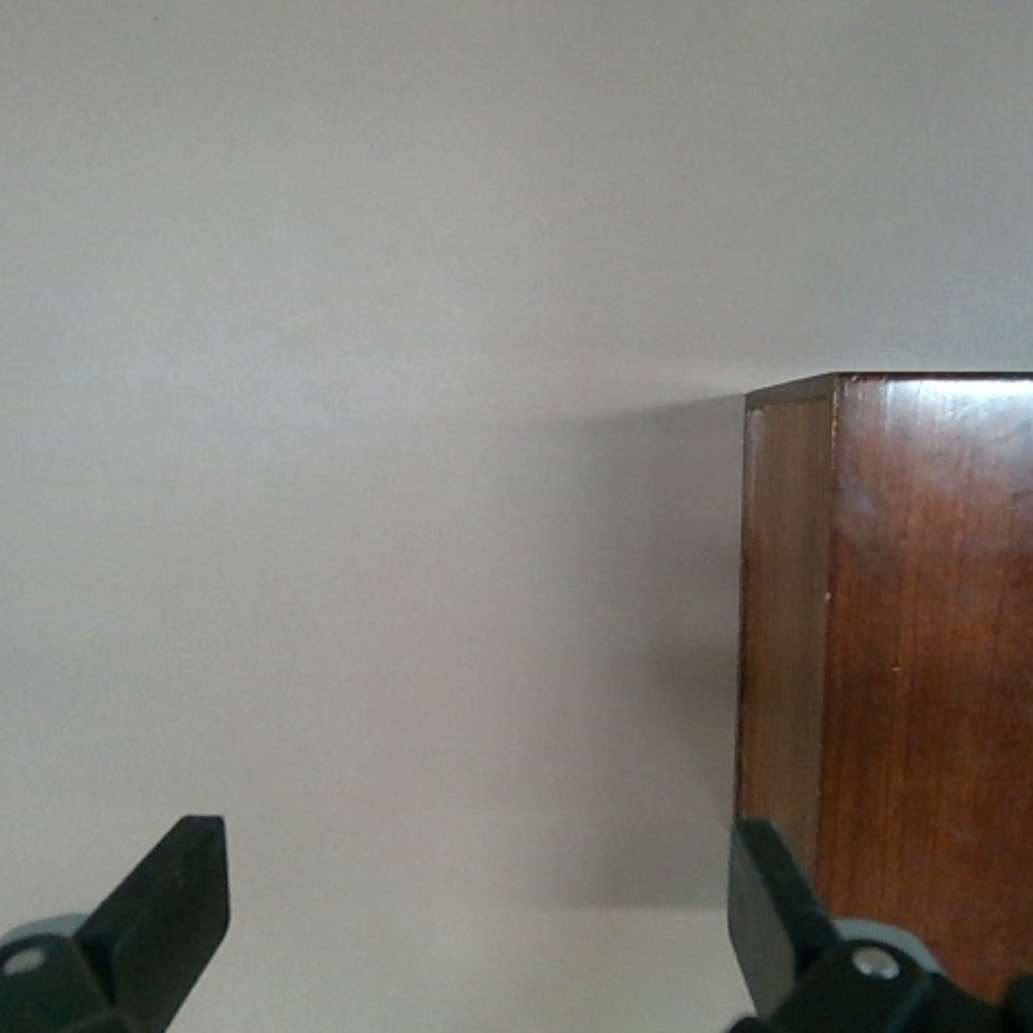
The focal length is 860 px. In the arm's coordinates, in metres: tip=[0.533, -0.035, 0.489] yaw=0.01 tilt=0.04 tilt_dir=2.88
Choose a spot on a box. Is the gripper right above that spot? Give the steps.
Box: at (1011, 662)
Spot straight below the gripper: (545, 572)
Gap right in the image ≈ 0.246 m
Gap up in the image ≈ -0.026 m
Image right, in the arm's axes = (cos(yaw), sin(yaw)) = (cos(0.01), sin(0.01)) = (1.000, 0.010)
Image up, in the arm's axes = (-sin(yaw), cos(yaw)) = (-0.010, 1.000)
Move = gap right × image right + gap up × image up = 0.246 × (1.000, 0.010) + (-0.026) × (-0.010, 1.000) = (0.246, -0.024) m
New position = tip + move = (0.533, -0.035) + (0.246, -0.024) = (0.779, -0.059) m
Distance to move = √(0.246² + (-0.024)²) = 0.247 m
Lined up (within 0.02 m)? 0.247 ≥ 0.02, so no
